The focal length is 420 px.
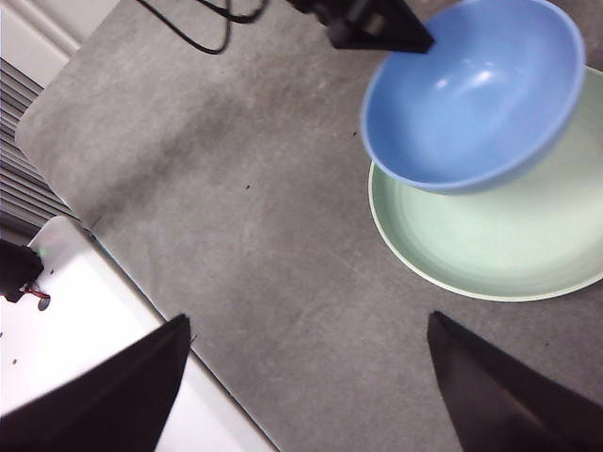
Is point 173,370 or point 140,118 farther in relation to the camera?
point 140,118

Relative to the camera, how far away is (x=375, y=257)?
13.86 inches

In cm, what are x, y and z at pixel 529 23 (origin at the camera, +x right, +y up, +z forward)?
(14.0, 12.9, 27.1)

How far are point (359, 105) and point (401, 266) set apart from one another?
17.1 centimetres

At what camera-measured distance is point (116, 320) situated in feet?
1.427

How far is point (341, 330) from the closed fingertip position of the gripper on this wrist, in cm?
22.4

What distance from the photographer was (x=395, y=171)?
0.968 feet

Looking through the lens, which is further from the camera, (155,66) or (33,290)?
(155,66)

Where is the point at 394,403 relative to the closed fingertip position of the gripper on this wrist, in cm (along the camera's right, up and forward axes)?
(6.0, -9.8, 18.0)

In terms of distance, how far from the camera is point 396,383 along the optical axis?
1.011 ft

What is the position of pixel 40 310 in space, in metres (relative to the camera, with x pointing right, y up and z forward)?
(-0.306, -0.098, 0.487)

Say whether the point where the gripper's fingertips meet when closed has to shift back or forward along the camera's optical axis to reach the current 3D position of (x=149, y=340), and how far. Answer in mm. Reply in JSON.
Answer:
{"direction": "back", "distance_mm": 20}

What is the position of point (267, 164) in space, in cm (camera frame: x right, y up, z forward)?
(-4.3, 6.3, 43.8)

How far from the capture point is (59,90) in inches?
26.39

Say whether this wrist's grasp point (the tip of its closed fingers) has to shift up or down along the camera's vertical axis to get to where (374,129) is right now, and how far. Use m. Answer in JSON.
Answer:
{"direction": "up", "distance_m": 0.100}

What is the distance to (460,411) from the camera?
10.2 cm

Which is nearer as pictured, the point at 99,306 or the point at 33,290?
the point at 99,306

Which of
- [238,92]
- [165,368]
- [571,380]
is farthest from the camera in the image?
[238,92]

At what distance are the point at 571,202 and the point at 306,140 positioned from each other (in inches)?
9.32

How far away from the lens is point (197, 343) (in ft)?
1.274

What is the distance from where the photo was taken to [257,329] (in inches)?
14.53

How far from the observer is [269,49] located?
50.7 centimetres

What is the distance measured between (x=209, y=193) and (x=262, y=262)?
0.111 metres

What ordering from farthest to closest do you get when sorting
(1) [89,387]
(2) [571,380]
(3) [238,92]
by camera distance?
(3) [238,92], (2) [571,380], (1) [89,387]

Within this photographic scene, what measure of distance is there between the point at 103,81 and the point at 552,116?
600mm

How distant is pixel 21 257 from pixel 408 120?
18.27 inches
